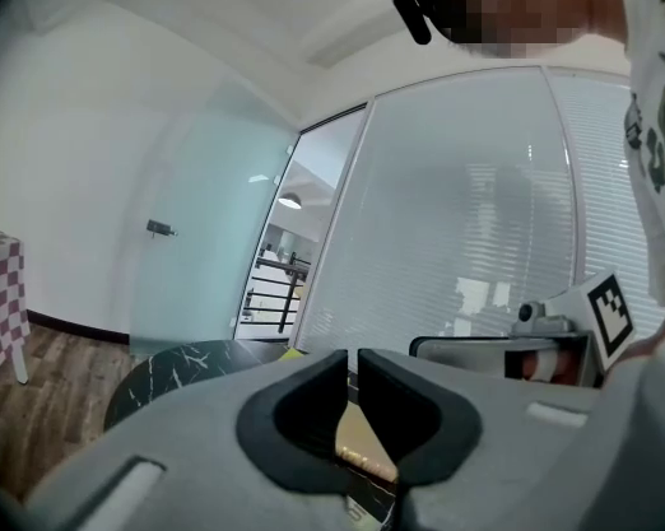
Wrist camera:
shallower of point (275, 315) and point (471, 110):
point (471, 110)
direct distance point (533, 251)–point (203, 122) (centimeters):
214.2
point (208, 196) z distance from camera (centimeters):
137.7
range point (275, 315) to point (221, 209) (centimeters):
164.2
point (497, 303) camera distance (centimeters):
50.1
